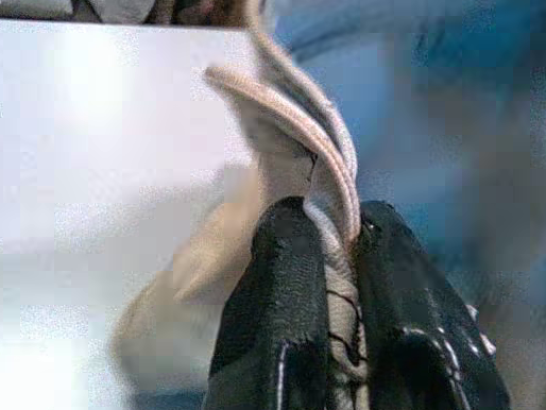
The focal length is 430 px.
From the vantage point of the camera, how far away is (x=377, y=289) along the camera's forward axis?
0.219 feet

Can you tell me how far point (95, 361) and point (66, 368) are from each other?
0.013 metres

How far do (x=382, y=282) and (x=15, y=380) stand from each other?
0.713 feet

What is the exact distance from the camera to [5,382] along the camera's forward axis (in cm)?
21.5

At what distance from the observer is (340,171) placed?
0.246 ft

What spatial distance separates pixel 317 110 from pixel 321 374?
45mm

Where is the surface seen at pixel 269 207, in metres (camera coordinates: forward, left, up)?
(0.082, 0.001, 0.000)

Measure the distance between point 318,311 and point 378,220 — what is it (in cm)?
2.3

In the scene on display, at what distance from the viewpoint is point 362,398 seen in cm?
6.5

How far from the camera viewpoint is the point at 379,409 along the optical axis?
6.2 centimetres

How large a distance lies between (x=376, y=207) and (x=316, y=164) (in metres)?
0.014

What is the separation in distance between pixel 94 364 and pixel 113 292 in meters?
0.044

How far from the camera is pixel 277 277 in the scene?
65 millimetres

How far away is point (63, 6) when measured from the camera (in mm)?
1007

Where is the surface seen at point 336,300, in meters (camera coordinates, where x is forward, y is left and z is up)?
(0.070, -0.010, -0.015)

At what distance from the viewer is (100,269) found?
0.269 m

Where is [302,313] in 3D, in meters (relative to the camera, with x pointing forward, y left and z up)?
(0.061, -0.004, -0.015)

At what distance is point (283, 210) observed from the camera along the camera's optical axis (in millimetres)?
78
